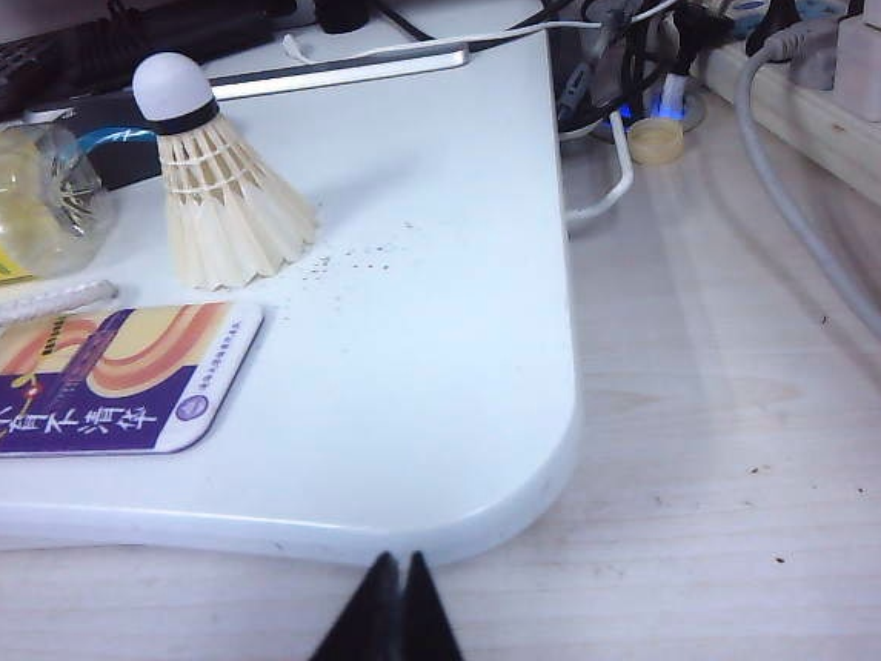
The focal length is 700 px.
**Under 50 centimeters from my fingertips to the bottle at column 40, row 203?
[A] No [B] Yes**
B

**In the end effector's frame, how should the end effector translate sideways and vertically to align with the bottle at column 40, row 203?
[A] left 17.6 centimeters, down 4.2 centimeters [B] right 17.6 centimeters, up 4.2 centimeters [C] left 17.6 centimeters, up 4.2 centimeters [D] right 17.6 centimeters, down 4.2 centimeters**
A

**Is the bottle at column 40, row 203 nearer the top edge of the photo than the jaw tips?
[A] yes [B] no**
A

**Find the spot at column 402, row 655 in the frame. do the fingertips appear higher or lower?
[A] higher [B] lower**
A

